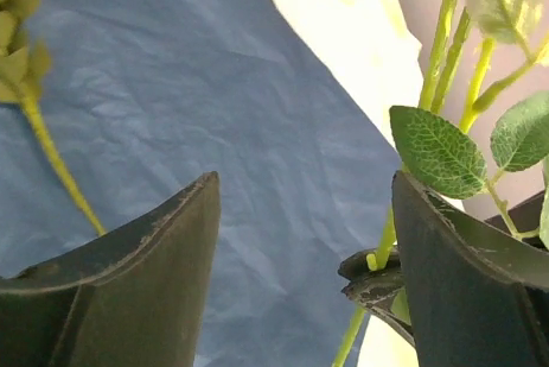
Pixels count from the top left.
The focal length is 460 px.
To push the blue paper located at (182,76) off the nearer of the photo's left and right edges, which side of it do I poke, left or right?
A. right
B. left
A. right
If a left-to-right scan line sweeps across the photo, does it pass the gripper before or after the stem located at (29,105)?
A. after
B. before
A. after
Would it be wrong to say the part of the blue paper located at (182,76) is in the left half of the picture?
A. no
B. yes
A. no
